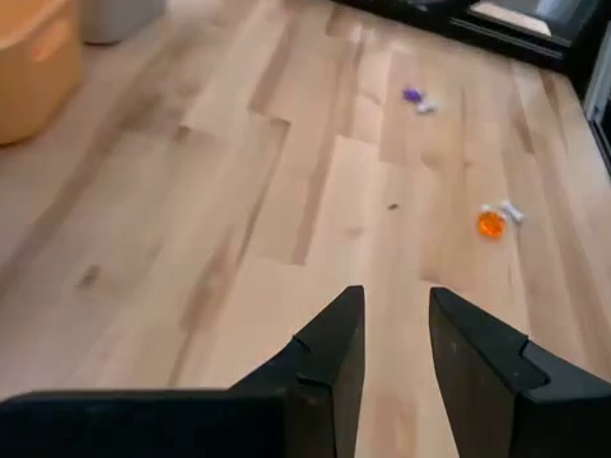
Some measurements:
Operator: Ignoring left-right and up-down, how far ahead of the fingers along the tool axis is the orange bin located at 40,75? Tell me briefly.
Robot: The orange bin located at 40,75 is 20.3cm ahead.
Operator: what's the in-plane offset to the orange bin located at 40,75 from the tool tip's line
Tell me briefly.
Robot: 23.2cm left and 6.1cm up should do it.
